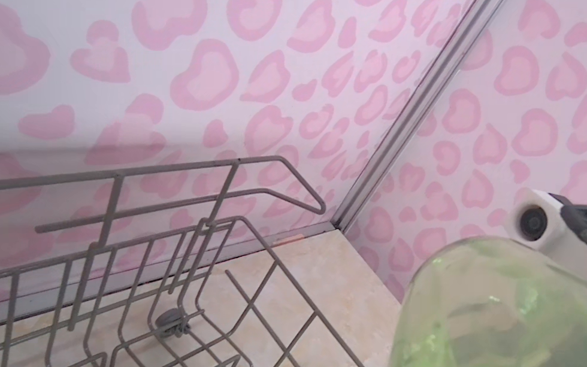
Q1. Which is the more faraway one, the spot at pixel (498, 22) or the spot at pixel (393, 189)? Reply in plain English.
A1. My answer is the spot at pixel (393, 189).

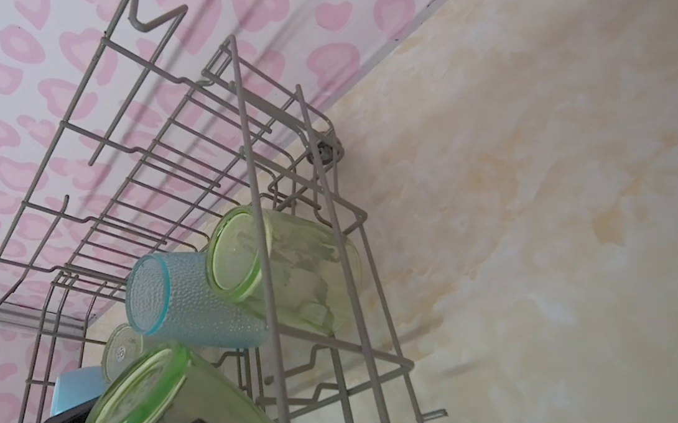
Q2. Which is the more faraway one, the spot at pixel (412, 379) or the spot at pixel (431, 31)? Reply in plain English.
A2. My answer is the spot at pixel (431, 31).

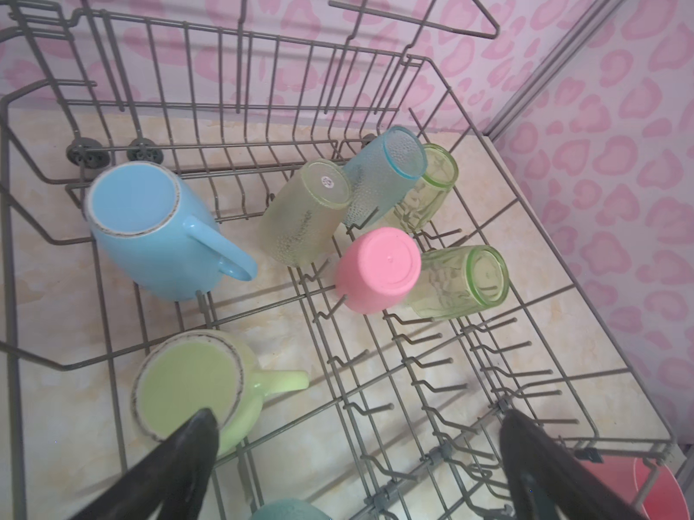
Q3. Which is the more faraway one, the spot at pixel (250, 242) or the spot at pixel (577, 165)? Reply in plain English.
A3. My answer is the spot at pixel (577, 165).

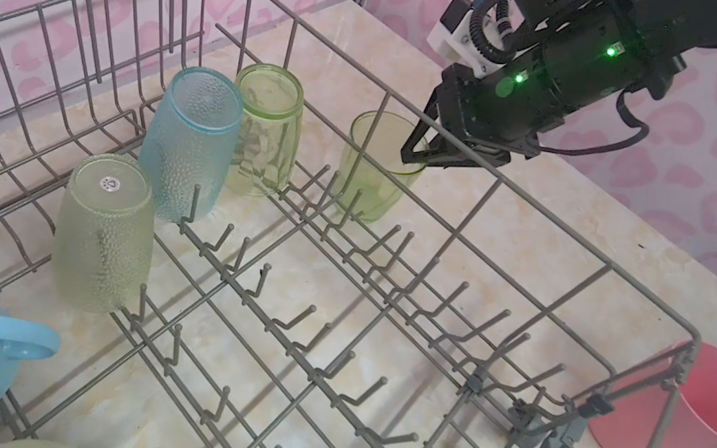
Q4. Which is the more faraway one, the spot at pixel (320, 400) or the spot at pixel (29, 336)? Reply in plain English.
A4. My answer is the spot at pixel (320, 400).

